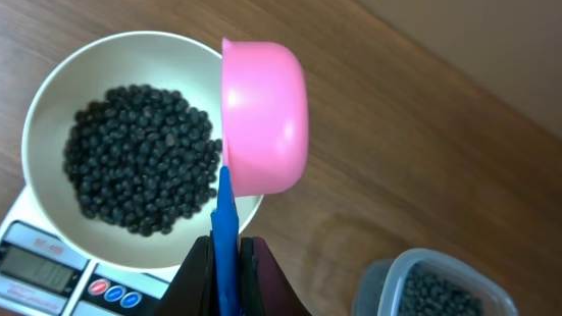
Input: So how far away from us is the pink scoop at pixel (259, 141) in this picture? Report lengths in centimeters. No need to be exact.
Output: Approximately 13 cm.
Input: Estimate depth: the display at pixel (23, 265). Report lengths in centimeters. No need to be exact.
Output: 26 cm, roughly.
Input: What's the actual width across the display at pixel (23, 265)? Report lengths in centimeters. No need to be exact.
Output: My estimate is 2 cm.
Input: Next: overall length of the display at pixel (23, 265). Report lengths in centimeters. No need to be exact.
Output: Around 5 cm, longest side.
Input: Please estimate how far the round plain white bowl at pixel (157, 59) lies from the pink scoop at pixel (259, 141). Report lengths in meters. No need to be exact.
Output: It's about 0.17 m.
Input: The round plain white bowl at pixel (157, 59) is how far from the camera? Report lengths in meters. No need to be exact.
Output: 0.27 m, roughly.
